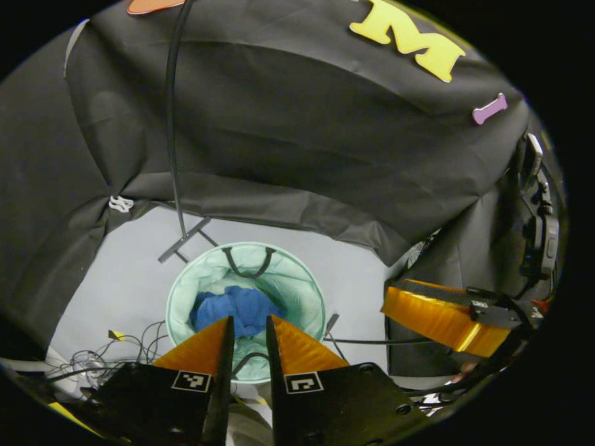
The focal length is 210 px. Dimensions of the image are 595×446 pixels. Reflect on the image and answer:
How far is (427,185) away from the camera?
2.485 ft

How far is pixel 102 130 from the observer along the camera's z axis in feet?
1.372

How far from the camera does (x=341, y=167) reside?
0.728 metres

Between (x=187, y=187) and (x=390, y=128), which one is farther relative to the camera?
(x=187, y=187)

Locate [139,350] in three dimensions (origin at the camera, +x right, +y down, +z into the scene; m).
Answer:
(-0.627, 0.625, 0.521)

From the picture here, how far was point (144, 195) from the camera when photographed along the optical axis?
0.769m

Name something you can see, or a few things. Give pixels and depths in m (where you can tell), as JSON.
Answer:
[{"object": "round mint-green laundry hamper", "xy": [177, 285]}, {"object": "black rack pole", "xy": [170, 120], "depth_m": 0.322}]

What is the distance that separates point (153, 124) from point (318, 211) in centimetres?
82.3

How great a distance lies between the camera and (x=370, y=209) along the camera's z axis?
0.951 meters

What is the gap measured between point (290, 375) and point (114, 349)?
1.014 metres

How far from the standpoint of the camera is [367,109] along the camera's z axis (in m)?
0.500

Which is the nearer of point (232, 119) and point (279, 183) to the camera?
point (232, 119)

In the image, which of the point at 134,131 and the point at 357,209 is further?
the point at 357,209

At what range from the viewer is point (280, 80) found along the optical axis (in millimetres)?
425

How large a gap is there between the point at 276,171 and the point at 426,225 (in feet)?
2.644

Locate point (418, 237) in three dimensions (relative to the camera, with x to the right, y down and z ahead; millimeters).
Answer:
(681, 82, 1021)

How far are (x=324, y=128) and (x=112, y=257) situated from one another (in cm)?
109.0

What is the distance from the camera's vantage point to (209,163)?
2.367 ft
